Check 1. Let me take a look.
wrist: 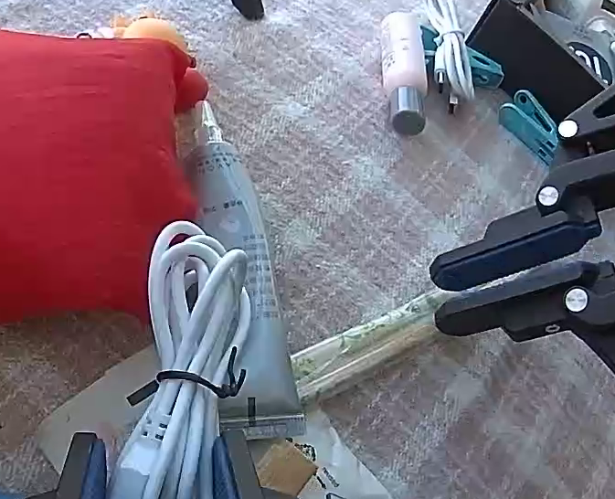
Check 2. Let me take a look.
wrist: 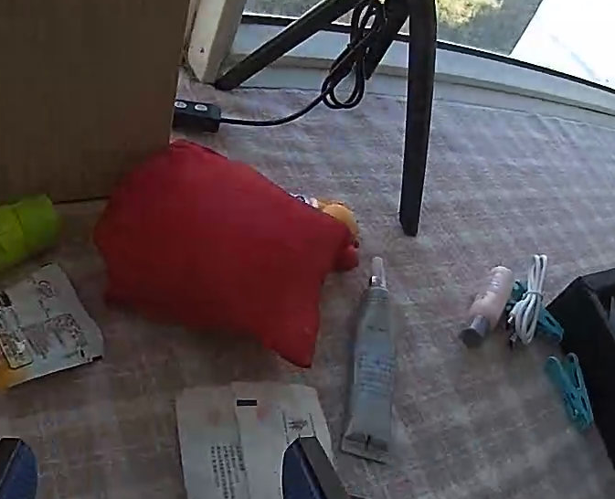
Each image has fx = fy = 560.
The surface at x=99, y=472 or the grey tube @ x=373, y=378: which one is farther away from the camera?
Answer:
The grey tube @ x=373, y=378
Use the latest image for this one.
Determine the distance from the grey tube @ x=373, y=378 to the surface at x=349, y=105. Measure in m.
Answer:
0.180 m
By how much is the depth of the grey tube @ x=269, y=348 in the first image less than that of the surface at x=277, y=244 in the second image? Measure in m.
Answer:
0.125 m
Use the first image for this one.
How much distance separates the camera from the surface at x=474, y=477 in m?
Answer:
0.177 m
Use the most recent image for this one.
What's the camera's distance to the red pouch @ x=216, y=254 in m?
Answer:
0.253 m
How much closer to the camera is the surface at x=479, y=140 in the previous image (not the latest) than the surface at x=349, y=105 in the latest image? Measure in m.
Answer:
0.105 m
